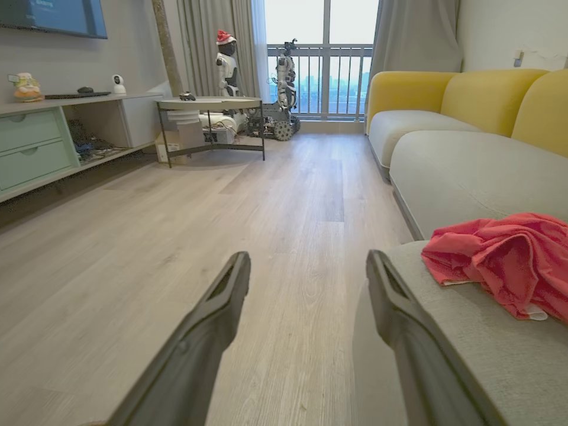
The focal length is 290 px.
Prompt: What's the distance from my viewpoint to the spot at pixel (x=12, y=83)? Reply in plain English.
Response: Depth: 167.5 cm.

Prompt: Distance of the spot at pixel (x=164, y=83) from the lens? Reply in plain English.
Response: The depth is 296.1 cm.

Prompt: Where in the image do you see the green-drawered cabinet, and how far from the camera (in centimeters)?
Response: (x=25, y=148), 140.9 cm

